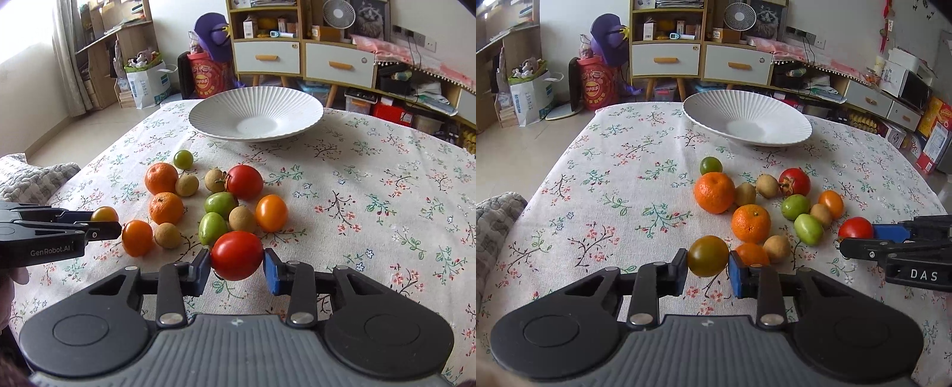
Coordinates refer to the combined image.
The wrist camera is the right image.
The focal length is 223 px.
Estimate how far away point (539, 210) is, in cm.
20.3
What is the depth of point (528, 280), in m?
0.15
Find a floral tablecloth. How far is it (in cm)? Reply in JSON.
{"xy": [618, 190], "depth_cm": 23.7}
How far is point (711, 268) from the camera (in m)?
0.14
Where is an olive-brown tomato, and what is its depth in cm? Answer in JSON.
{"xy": [708, 256], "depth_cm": 13.9}
